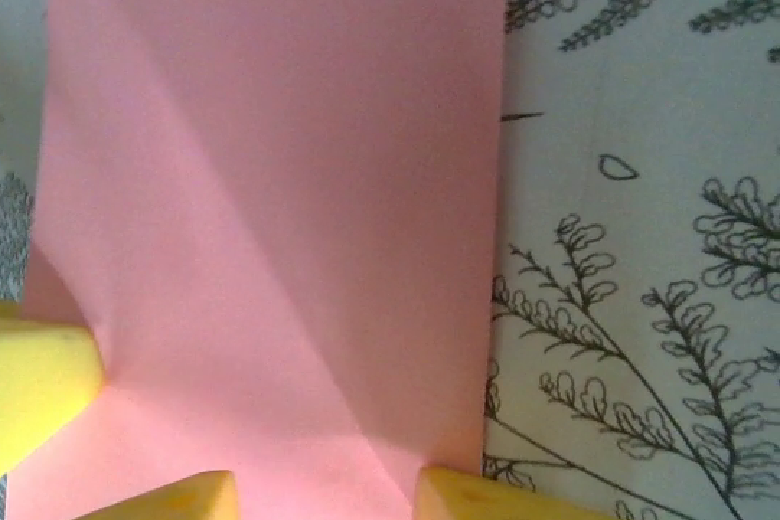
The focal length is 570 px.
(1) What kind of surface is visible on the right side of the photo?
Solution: A pale surface with a dark leafy print
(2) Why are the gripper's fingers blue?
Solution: The gripper's fingers are actually yellow, not blue.
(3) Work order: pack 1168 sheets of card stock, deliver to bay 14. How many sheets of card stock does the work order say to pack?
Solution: The work order says to pack 1168 sheets of card stock.
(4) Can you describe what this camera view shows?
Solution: A flat pink sheet, partly in shadow, lies on a pale surface printed with dark line drawings of leafy stems. Yellow gripper fingers poke in at the left and bottom edges of the view.
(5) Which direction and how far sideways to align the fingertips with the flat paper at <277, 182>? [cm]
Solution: left by 0.8 cm
